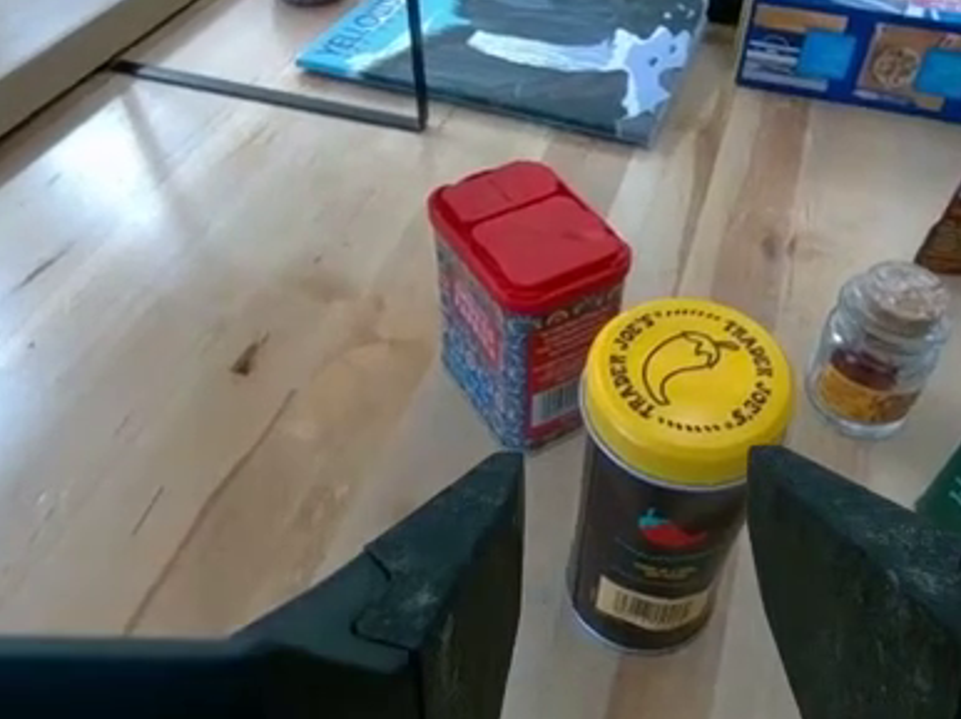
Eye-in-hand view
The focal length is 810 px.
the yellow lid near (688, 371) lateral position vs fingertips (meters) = 0.021 to the right
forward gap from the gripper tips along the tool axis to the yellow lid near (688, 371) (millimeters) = 75
